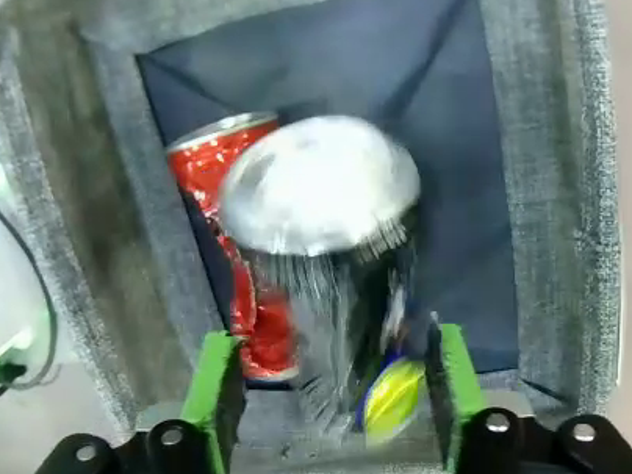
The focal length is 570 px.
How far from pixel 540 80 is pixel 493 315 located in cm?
12.1

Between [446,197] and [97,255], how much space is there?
0.538 feet

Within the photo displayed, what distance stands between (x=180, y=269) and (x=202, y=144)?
103mm

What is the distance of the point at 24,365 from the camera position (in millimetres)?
562

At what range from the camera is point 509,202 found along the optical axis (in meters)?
0.251

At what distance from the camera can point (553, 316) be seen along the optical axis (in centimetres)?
26.5

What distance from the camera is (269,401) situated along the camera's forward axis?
0.329m

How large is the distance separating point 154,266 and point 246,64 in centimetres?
12.1

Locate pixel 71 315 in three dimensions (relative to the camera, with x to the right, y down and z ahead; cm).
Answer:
(-10.6, 3.5, 23.0)

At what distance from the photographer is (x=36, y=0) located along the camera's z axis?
19.6 centimetres

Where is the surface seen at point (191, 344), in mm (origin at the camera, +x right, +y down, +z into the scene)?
(-71, 62, 318)

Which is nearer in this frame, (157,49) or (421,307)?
(157,49)

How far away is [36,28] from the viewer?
212 millimetres

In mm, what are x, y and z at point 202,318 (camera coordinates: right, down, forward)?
(-63, 46, 312)

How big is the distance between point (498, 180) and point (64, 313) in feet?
0.661

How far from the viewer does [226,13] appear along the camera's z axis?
0.782ft

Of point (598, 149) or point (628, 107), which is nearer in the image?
point (598, 149)

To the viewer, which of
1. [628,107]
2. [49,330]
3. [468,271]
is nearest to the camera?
[628,107]

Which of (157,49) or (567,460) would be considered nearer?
(567,460)

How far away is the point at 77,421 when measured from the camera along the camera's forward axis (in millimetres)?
1586

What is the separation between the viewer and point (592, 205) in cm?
17.9

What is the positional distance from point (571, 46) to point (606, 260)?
74 millimetres

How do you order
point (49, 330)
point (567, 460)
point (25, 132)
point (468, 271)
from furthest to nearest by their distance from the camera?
1. point (49, 330)
2. point (468, 271)
3. point (25, 132)
4. point (567, 460)
